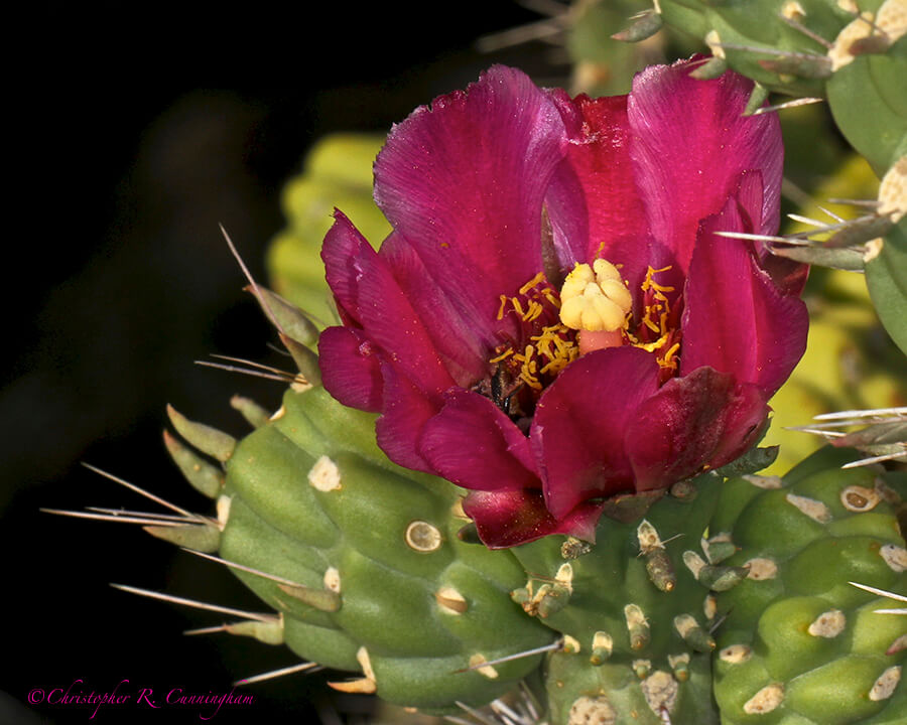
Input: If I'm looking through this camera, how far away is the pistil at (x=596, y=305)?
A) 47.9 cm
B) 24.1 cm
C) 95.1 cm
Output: B)
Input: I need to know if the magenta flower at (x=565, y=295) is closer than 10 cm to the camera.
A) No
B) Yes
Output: A)
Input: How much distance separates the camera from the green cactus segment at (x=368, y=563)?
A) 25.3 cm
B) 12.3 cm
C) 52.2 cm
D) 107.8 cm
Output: A)
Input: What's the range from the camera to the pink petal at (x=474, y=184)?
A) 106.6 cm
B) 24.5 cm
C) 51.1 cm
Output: B)
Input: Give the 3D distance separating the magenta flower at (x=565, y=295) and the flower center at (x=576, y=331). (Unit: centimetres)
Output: 1.9 cm
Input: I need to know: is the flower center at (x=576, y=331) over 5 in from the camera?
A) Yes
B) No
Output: A)
